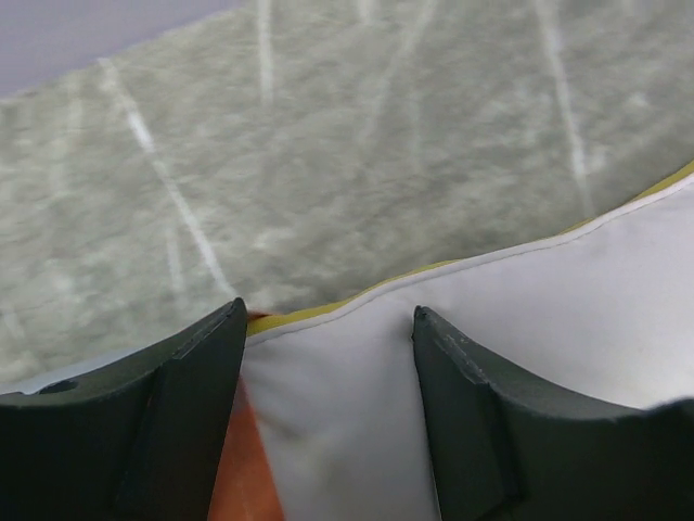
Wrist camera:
Camera distance of the spot at pixel column 467, row 467?
Options: 39 millimeters | 85 millimeters | 185 millimeters | 404 millimeters
85 millimeters
Pick the nearer of the spot at pixel column 132, row 393 and the spot at pixel column 115, row 305.
Options: the spot at pixel column 132, row 393 | the spot at pixel column 115, row 305
the spot at pixel column 132, row 393
The spot at pixel column 352, row 504: more than 200 millimeters from the lens or not?
Options: Yes | No
No
Tell me the distance from the viewpoint to the spot at pixel column 238, row 161.
Options: 212 millimeters | 104 millimeters
212 millimeters
Is distance camera to the spot at pixel column 525, row 66 smaller than 450 millimeters?
Options: Yes | No
Yes
Find the real distance, not the image one, between the spot at pixel column 238, row 161 and the spot at pixel column 115, row 305.
Options: 222 millimeters | 92 millimeters | 345 millimeters | 143 millimeters
92 millimeters
Find the depth of the spot at pixel column 254, row 225.
Options: 790 millimeters | 106 millimeters | 207 millimeters | 404 millimeters
207 millimeters
